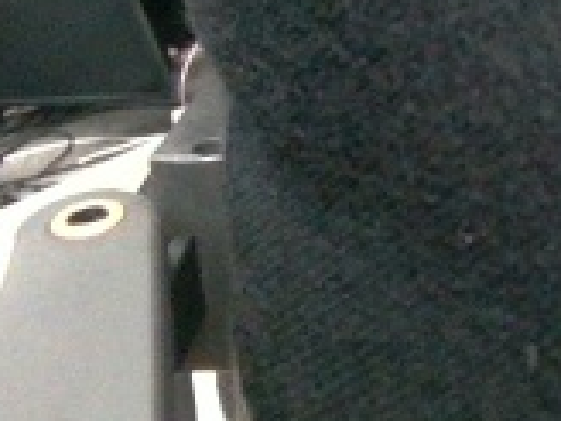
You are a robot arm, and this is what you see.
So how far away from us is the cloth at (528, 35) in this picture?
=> The cloth at (528, 35) sits about 0.050 metres away.
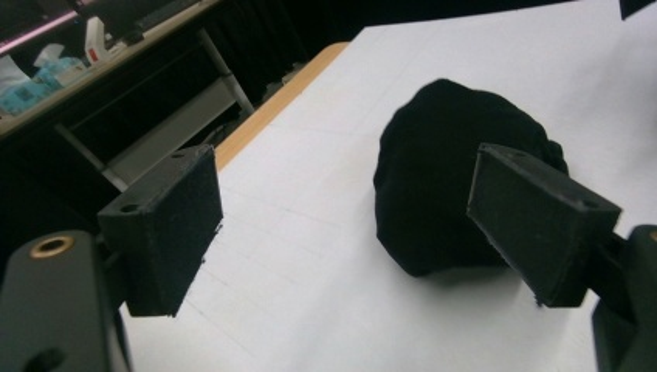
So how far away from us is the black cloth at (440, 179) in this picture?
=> The black cloth at (440, 179) sits about 0.197 metres away.
